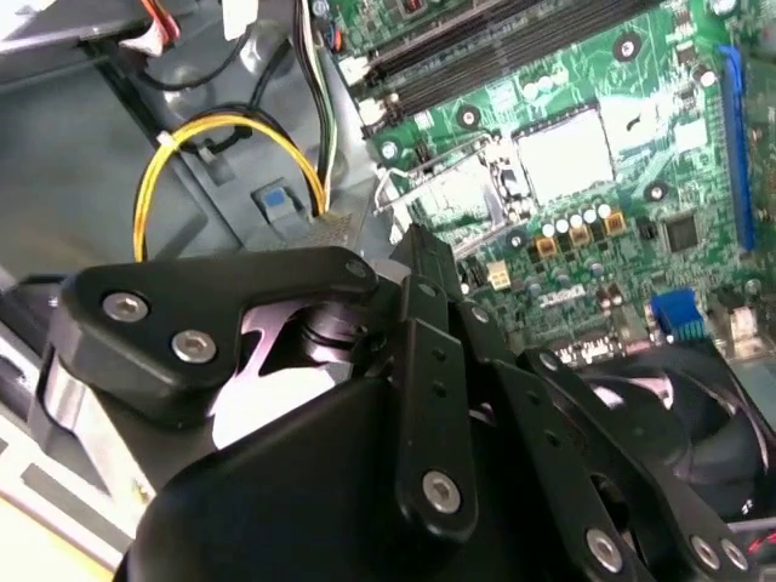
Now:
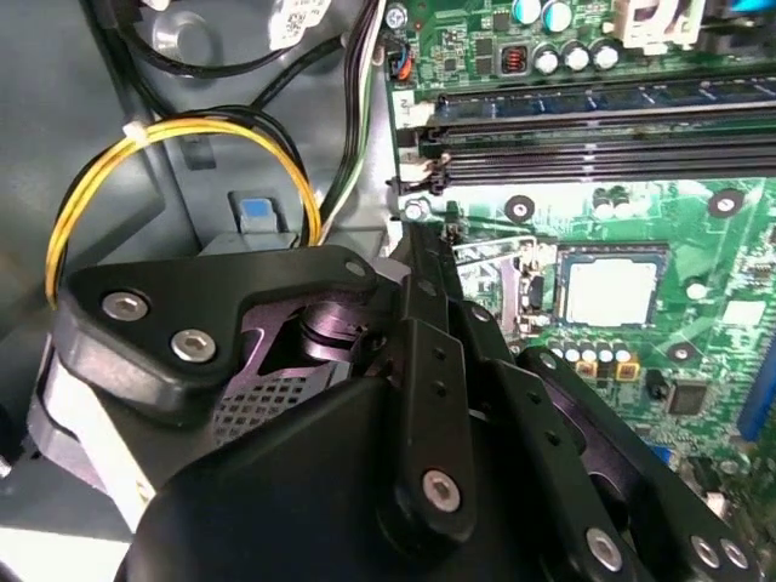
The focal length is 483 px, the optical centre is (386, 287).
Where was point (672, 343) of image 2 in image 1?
[644, 186]
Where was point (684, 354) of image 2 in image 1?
[659, 192]
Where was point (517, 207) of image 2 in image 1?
[465, 116]
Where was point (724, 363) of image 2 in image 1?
[698, 187]
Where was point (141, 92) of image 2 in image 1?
hidden
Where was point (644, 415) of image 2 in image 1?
[653, 263]
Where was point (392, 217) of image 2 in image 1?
[377, 165]
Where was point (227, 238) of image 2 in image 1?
[260, 231]
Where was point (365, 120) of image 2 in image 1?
[326, 91]
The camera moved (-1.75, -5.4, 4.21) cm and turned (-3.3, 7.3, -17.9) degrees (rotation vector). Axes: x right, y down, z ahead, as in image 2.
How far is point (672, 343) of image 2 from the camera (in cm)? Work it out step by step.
Match in image 1: (644, 186)
Lens distortion: small
Without the rotation = (644, 186) rotated by (3.3, -7.3, 17.9) degrees = (593, 235)
Disparity in y = 235 - 343 = -108 px
Pixels from centre = 235 - 287 = -52 px
Depth = (focal length * move down - pixels from centre * move ahead) / disparity = (483 * (-5.4) - (-52) * 4.21) / (-108) = (-2608.2 - (-218.92)) / (-108) = -2389.28 / (-108) = 22.1 cm
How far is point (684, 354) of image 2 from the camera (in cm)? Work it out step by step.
Match in image 1: (659, 192)
Lens distortion: small
Without the rotation = (659, 192) rotated by (3.3, -7.3, 17.9) degrees = (604, 245)
Disparity in y = 245 - 354 = -109 px
Pixels from centre = 245 - 287 = -42 px
Depth = (focal length * move down - pixels from centre * move ahead) / disparity = (483 * (-5.4) - (-42) * 4.21) / (-109) = (-2608.2 - (-176.82)) / (-109) = -2431.38 / (-109) = 22.3 cm
